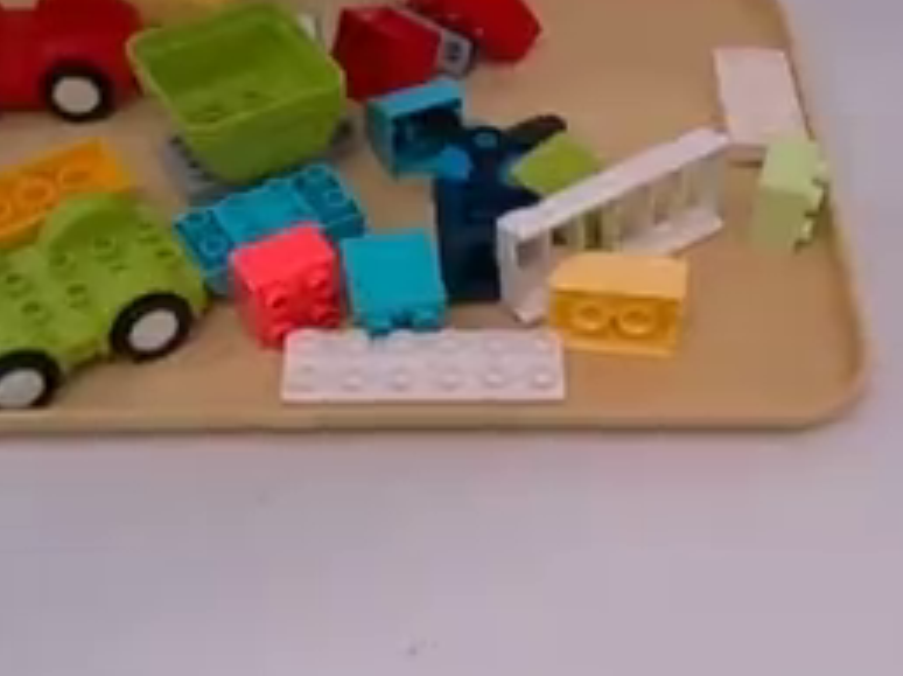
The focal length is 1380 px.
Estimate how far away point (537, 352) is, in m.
0.481
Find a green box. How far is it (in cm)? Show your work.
Pixel: (253, 92)
Endpoints: (168, 118), (332, 56)
Span in the image = sqrt((332 - 168)**2 + (118 - 56)**2) = 175 px
Real span ~ 6.9 cm
Distance from the camera = focal length * real span / span in the image = 1380 * 6.9 / 175 = 54.4 cm
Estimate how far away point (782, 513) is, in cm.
46.2
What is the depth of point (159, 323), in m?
0.469
